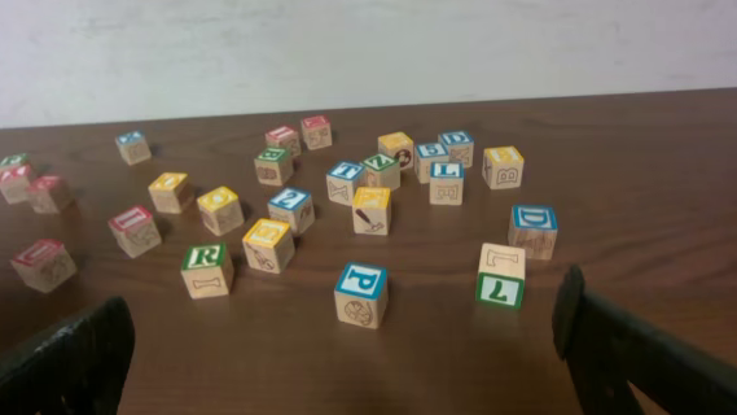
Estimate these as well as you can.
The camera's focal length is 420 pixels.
> In this wrist-cam shot, is the green-faced cube near (499, 288) right of the fingers?
A: Yes
B: No
A
> Determine the axial distance between the fingertips and the green-faced cube near (499, 288).
A: 6.3 in
B: 1.8 in
C: 3.4 in
A
